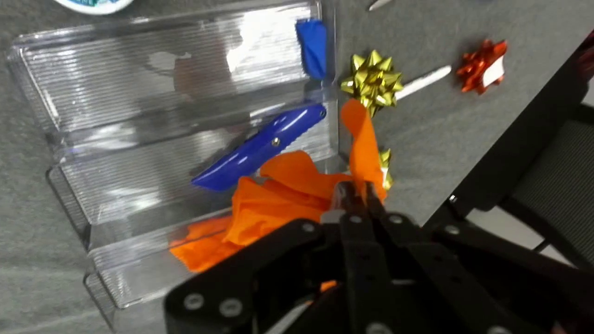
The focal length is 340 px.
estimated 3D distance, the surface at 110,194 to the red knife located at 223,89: Not visible.
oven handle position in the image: No oven handle in this image.
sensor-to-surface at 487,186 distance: 983 mm.
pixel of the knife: 253,151
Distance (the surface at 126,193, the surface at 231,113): 126 mm.
